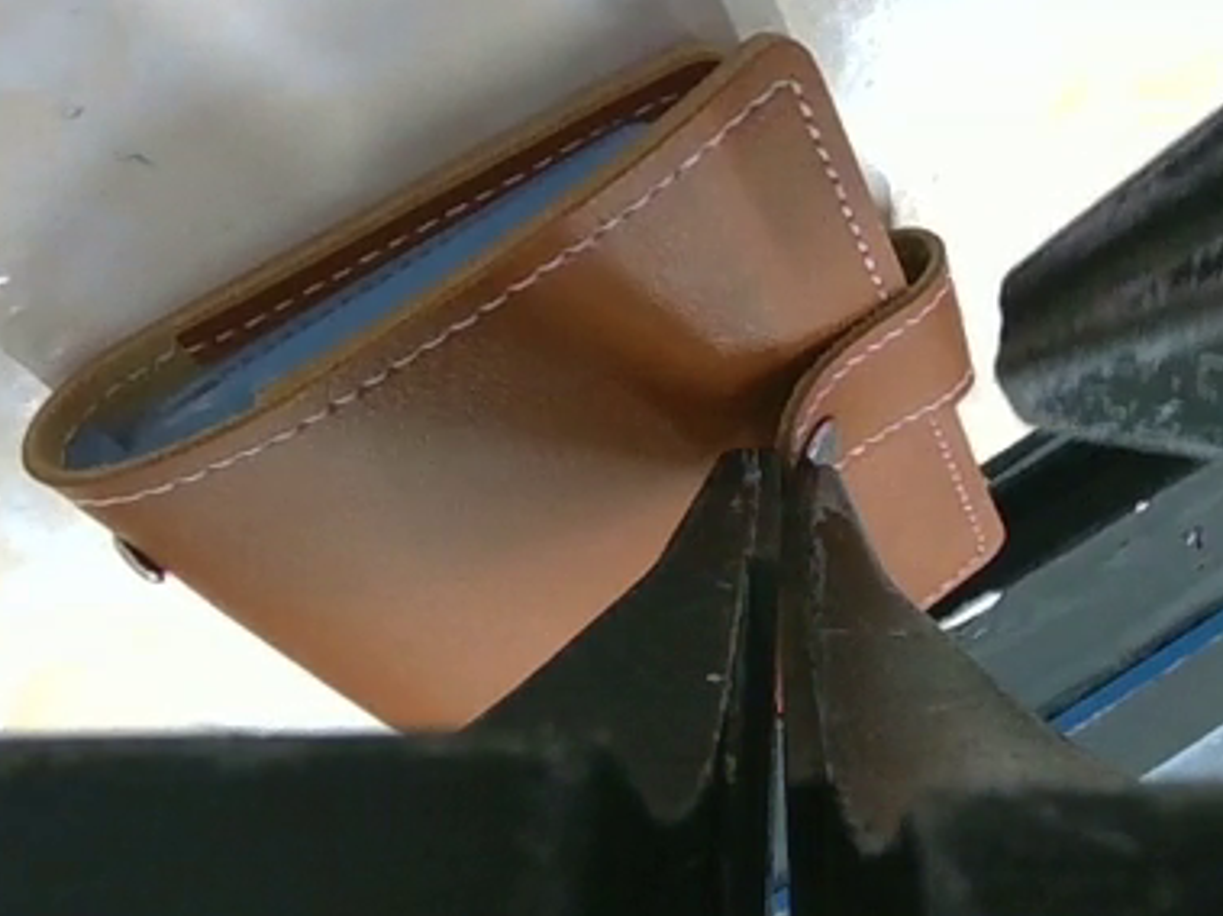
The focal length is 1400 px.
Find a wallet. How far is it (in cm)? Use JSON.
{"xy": [395, 446], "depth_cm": 13.0}
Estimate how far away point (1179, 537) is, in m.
0.262
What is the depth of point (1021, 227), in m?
0.178
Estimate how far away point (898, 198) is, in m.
0.163
